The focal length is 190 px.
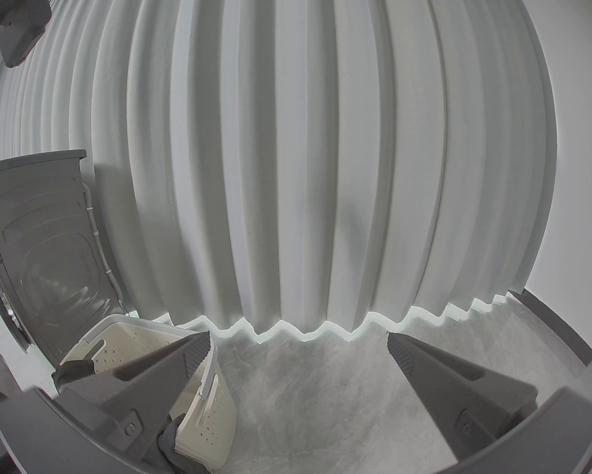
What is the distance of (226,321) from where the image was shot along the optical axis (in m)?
0.793

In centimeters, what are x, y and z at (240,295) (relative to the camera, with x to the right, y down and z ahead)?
(-24.1, 25.5, 80.1)

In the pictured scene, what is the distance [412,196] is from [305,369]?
0.757m

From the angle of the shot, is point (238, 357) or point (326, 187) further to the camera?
point (238, 357)

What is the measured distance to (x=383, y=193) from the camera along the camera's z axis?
2.022ft

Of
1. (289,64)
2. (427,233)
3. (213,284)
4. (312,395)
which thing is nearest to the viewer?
(289,64)

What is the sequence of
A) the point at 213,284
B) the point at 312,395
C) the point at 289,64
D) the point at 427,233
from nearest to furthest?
the point at 289,64, the point at 312,395, the point at 427,233, the point at 213,284

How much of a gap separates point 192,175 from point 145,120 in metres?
0.309

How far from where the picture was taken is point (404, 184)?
63.7cm

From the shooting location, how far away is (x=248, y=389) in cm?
55.8

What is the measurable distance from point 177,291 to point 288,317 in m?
0.511

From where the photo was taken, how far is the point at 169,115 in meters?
0.571

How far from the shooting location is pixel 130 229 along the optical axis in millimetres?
674

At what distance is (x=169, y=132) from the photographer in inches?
23.34

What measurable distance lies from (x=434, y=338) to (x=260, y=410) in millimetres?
795

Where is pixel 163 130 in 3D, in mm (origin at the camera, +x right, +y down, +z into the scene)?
(-492, -400, 574)

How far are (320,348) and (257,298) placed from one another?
340 millimetres

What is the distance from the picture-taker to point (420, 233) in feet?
2.149

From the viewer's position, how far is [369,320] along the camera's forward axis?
2.829 ft

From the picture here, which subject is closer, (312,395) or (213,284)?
(312,395)

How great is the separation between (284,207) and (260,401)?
0.676 meters

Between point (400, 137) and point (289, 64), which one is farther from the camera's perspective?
point (400, 137)

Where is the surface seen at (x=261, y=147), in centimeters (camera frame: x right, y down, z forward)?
(-11.0, -28.6, 57.5)
